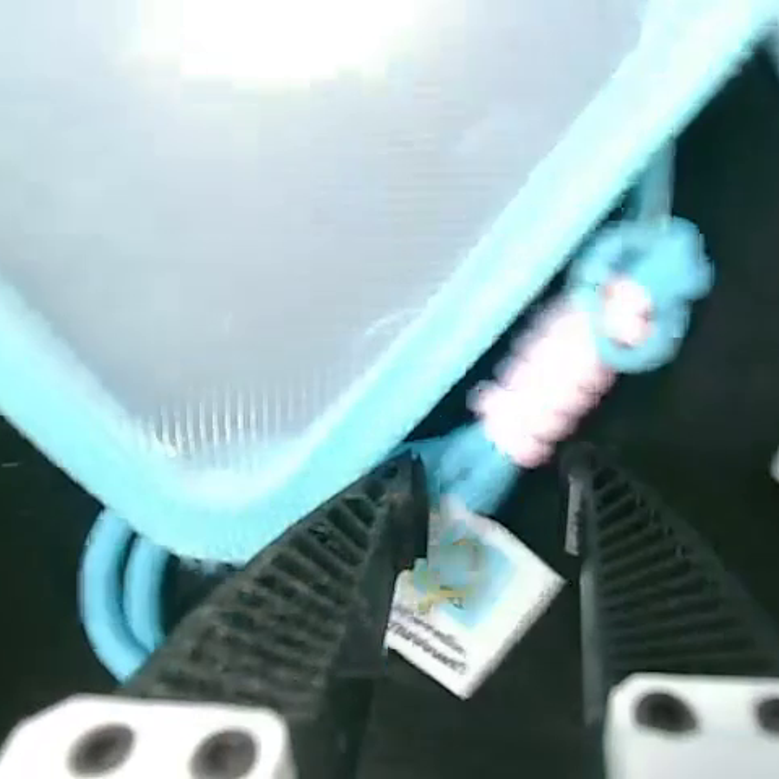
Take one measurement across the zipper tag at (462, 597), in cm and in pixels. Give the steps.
Actual size ≈ 3.1 cm
Edge pixels: (415, 665), (509, 531)
Size in pixels = √((509 − 415)² + (665 − 531)²) = 164 px
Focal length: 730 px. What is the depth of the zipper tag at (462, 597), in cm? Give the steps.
Distance from the camera = focal length × actual size ÷ size in pixels = 730 × 3.1 ÷ 164 = 13.8 cm
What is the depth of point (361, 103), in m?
0.13
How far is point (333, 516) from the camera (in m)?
0.11
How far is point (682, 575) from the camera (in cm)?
10.0
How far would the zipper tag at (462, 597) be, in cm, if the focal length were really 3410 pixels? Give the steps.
Distance from the camera = focal length × actual size ÷ size in pixels = 3410 × 3.1 ÷ 164 = 64.5 cm
